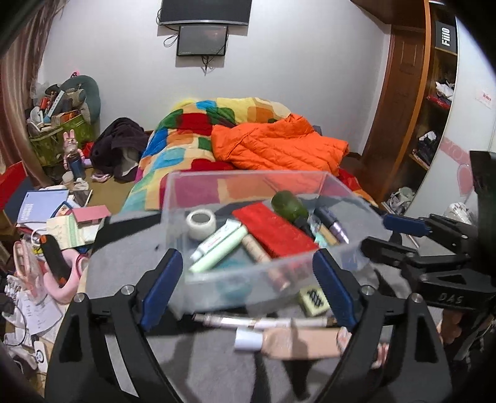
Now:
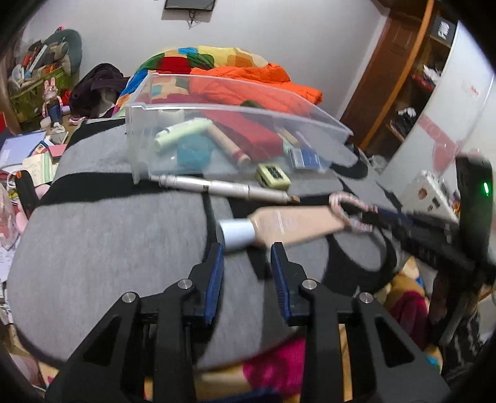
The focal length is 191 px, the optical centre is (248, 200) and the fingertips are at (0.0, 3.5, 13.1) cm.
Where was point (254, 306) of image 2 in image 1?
out of view
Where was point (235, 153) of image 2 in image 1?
[275, 280]
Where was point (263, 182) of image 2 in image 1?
[304, 308]
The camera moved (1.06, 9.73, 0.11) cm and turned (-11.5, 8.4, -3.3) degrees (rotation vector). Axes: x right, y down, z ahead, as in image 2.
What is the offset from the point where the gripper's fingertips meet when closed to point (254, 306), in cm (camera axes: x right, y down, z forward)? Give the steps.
Match in image 1: out of view, so can't triangulate
Estimated depth ≈ 11.1 cm
Right of the camera ≈ 0.4 cm
Down from the camera ≈ 6.9 cm
From the fingertips = (right, down, depth) − fingertips = (0.4, 6.9, 11.1) − (0.0, 3.5, 13.1) = (0.4, 3.4, -2.0) cm
Between the fingers? no
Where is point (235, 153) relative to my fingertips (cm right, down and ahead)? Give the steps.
Match in image 1: (275, 280)
Lens distortion: too large to triangulate
Estimated depth ≈ 18.5 cm
Right of the camera ≈ -1.3 cm
Down from the camera ≈ -4.7 cm
From the fingertips = (right, down, depth) − fingertips = (-1.3, -4.7, 18.5) − (0.0, 3.5, 13.1) = (-1.3, -8.2, 5.4) cm
Between the fingers? no
